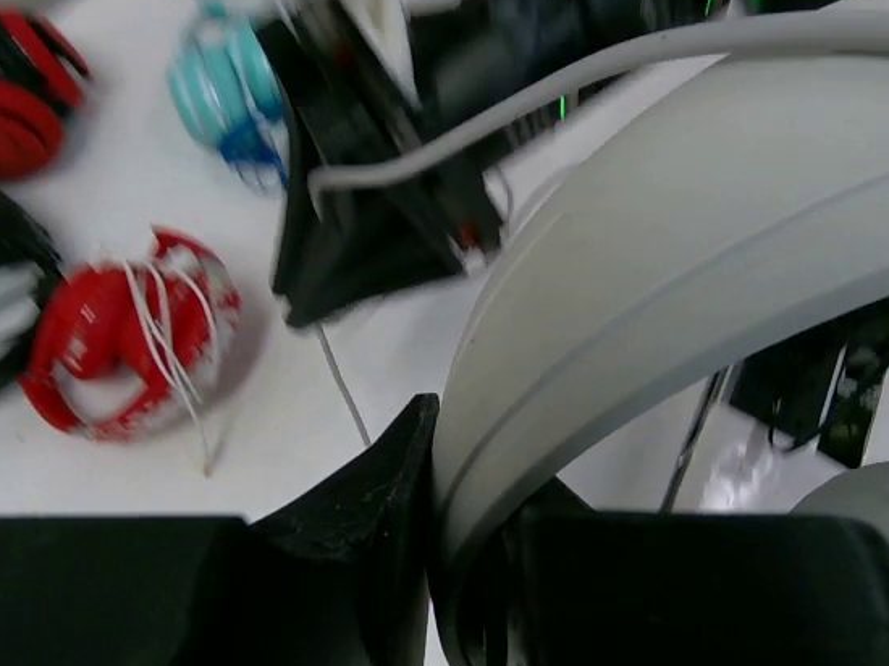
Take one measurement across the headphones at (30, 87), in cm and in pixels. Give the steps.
True size ≈ 12.4 cm
Endpoints: (30, 15), (30, 172)
Size in the image = 172 - 15 = 157 px
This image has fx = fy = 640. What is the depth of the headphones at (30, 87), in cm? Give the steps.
Depth = focal length × true size / size in the image = 640 × 12.4 / 157 = 50.5 cm
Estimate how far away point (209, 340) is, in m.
0.422
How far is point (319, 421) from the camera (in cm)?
48.1
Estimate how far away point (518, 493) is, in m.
0.087
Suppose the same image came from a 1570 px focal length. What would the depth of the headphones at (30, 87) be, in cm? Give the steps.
Depth = focal length × true size / size in the image = 1570 × 12.4 / 157 = 124.0 cm
